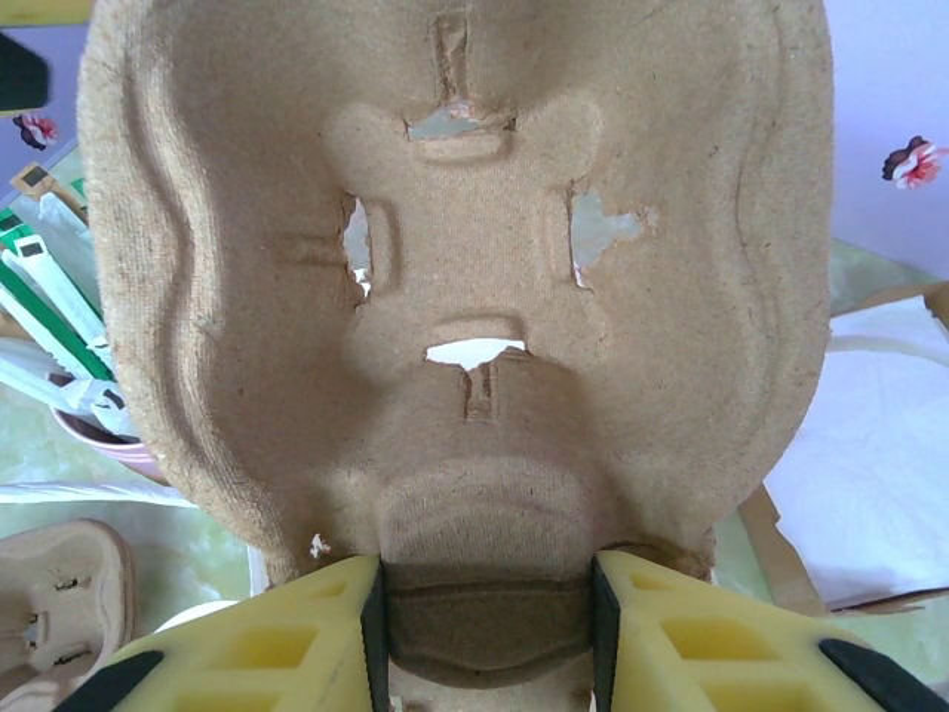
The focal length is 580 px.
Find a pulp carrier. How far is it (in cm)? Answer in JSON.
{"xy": [460, 297], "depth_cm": 11.9}
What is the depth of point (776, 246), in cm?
8.1
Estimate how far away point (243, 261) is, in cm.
8.8
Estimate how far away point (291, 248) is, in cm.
9.8
